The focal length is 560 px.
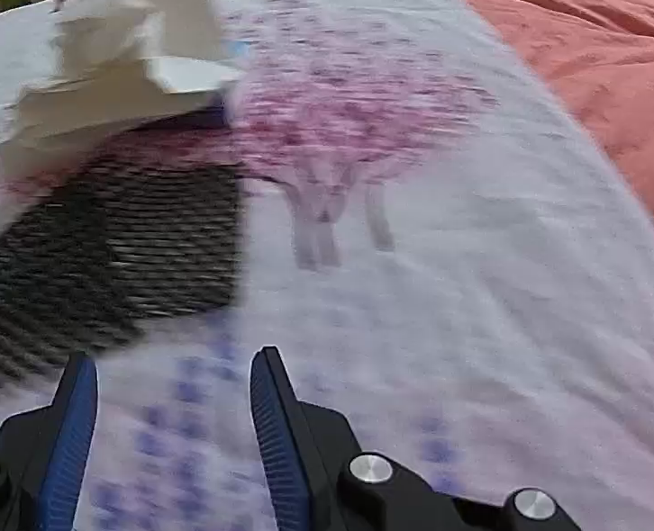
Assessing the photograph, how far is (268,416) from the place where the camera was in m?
0.103

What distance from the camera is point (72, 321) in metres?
0.167

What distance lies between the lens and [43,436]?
0.081m

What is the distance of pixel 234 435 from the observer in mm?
148

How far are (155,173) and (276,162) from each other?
4.9cm

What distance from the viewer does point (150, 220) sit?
0.197 metres

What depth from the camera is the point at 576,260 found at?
0.602ft

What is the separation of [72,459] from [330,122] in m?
0.182

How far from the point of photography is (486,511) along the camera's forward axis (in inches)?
3.26

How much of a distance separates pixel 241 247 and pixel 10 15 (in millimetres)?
317

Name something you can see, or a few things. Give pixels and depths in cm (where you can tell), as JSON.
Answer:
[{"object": "crumpled white tissue", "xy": [113, 64], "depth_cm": 18.5}, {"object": "black mesh net", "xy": [86, 255]}]

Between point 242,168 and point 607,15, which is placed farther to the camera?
point 607,15

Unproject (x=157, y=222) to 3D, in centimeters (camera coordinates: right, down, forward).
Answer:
(-6.2, -1.6, 19.6)

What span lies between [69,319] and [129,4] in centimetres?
12.0

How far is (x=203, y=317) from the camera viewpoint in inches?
6.77

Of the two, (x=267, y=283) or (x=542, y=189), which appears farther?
(x=542, y=189)

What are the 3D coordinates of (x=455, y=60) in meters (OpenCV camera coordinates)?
(0.071, -0.102, 0.269)

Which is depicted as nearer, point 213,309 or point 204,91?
point 213,309
